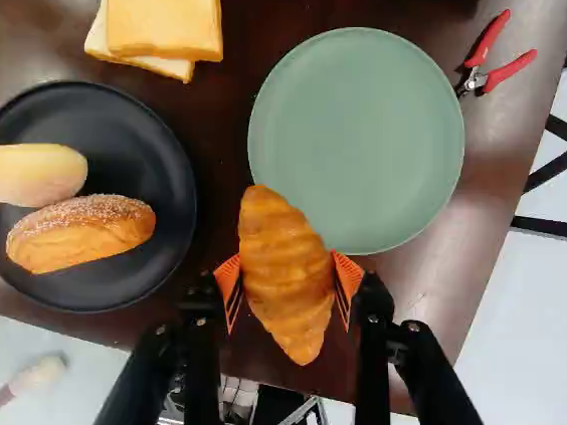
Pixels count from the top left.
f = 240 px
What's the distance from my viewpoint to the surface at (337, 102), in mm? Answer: That's 289 millimeters.
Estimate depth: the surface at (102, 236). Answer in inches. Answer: Approximately 9.3 inches.
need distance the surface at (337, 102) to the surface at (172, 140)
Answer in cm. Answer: About 19.6 centimeters, straight-line.
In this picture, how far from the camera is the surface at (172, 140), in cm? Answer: Somewhere near 27.5 centimeters.
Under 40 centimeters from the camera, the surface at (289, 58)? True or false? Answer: true
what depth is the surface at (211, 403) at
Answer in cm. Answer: Approximately 8.7 centimeters.
